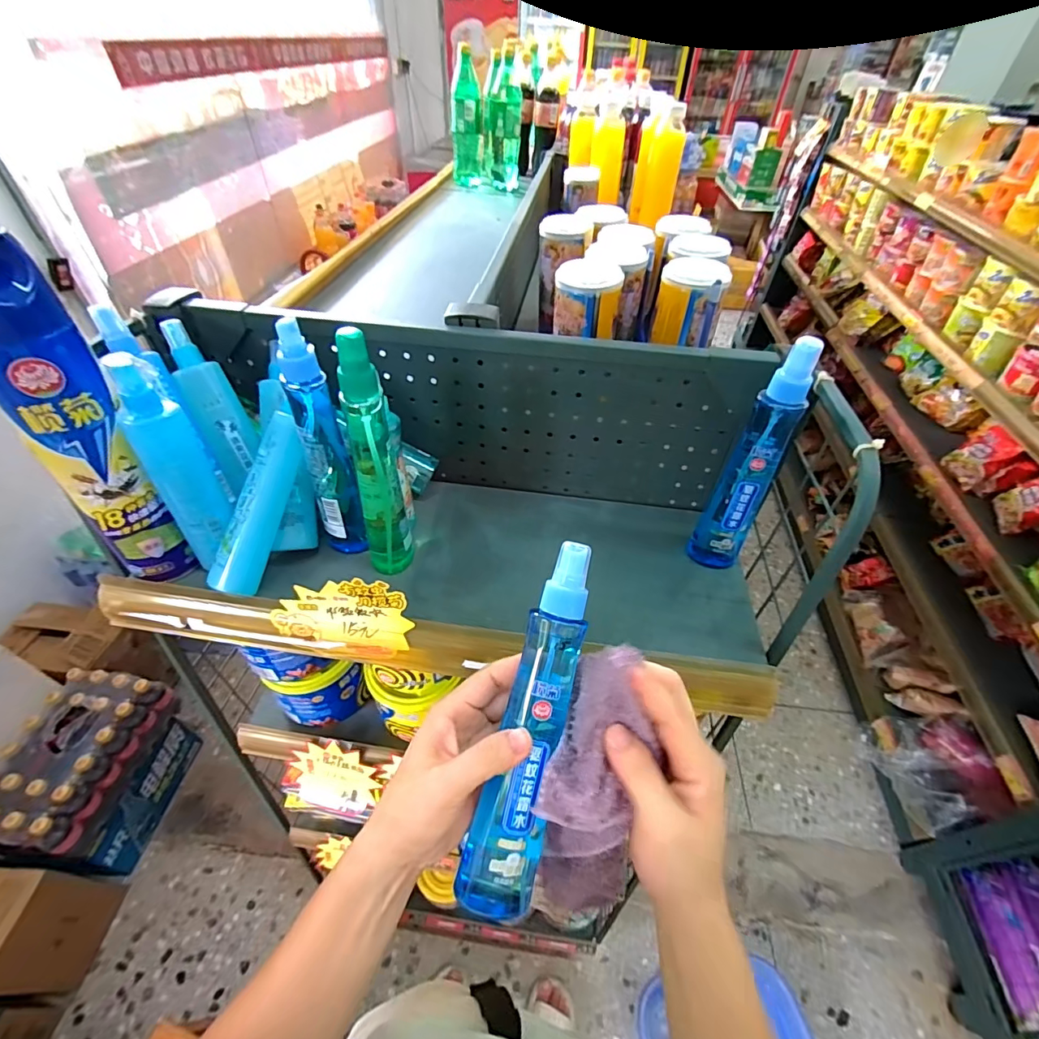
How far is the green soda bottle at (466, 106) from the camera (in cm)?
114.0
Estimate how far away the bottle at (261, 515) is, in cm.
42.9
